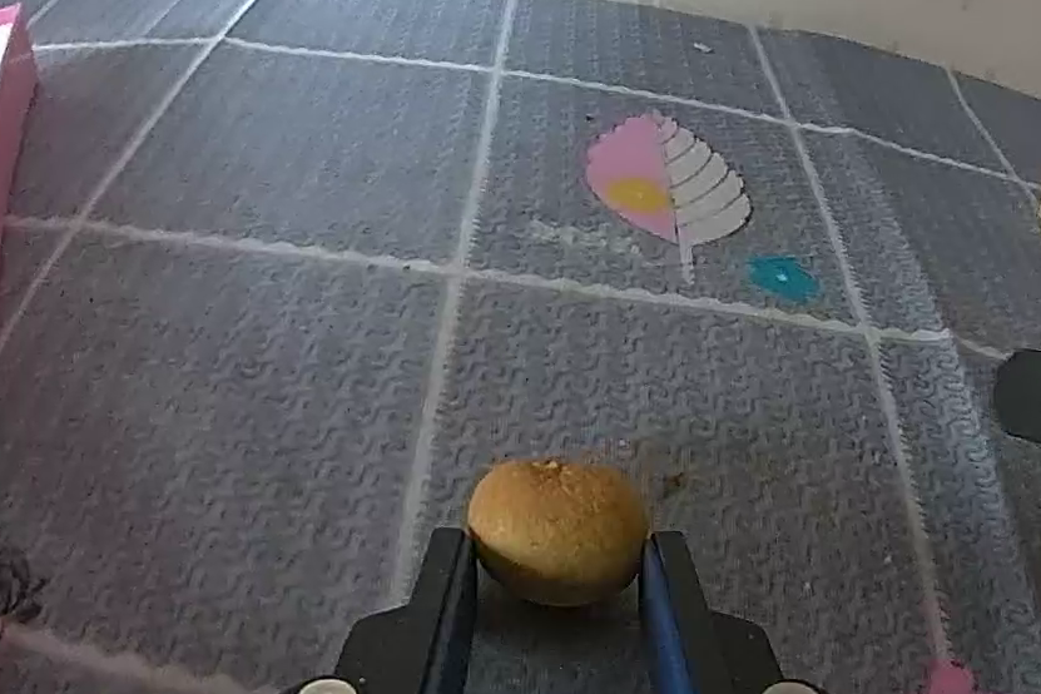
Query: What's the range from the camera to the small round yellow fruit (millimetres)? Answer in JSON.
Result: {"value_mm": 116}
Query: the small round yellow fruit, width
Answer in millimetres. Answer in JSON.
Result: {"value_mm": 28}
